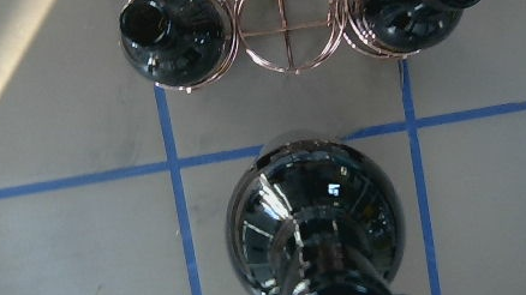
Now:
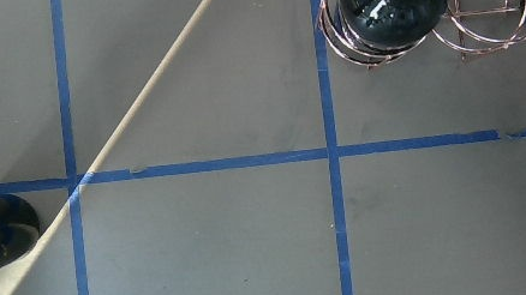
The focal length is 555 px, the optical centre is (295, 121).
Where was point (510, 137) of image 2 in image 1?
[339, 140]
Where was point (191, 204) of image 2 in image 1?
[41, 222]
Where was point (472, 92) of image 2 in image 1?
[302, 101]
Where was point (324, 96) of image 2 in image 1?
[162, 112]
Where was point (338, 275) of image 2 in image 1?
[186, 277]
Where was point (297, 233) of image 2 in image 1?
[145, 242]
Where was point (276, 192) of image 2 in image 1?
[122, 205]
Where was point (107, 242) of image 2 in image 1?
out of view
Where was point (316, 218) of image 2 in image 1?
[162, 227]
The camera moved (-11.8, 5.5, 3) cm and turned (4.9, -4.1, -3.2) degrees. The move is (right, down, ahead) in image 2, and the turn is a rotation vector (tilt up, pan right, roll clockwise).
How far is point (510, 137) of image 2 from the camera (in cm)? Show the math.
Same point in image 1: (339, 140)
Lens distortion: small
Corrected for the turn = (339, 140) rotated by (-4.9, 4.1, 3.2) degrees = (377, 192)
Shift in x = 377 - 510 = -133 px
Pixels from centre = 377 - 295 = 82 px
Depth = (focal length * move right - pixels from centre * move ahead) / shift = (555 * (-11.8) - 82 * 3) / (-133) = (-6549 - 246) / (-133) = -6795 / (-133) = 51.1 cm
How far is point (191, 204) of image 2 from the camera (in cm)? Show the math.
Same point in image 1: (41, 222)
Lens distortion: small
Corrected for the turn = (41, 222) rotated by (-4.9, 4.1, 3.2) degrees = (77, 255)
Shift in x = 77 - 191 = -114 px
Pixels from centre = 77 - 295 = -218 px
Depth = (focal length * move right - pixels from centre * move ahead) / shift = (555 * (-11.8) - (-218) * 3) / (-114) = (-6549 - (-654)) / (-114) = -5895 / (-114) = 51.7 cm
